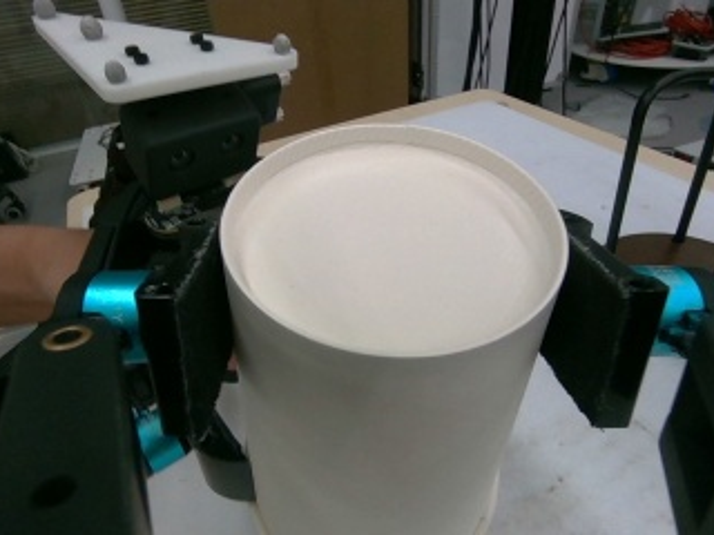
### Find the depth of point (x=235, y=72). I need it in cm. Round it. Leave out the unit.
15

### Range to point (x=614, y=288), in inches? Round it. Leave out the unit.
3

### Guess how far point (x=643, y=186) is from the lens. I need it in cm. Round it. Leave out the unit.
43

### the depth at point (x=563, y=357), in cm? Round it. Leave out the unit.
9

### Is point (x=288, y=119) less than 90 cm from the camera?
No.

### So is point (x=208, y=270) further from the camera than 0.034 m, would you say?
Yes.

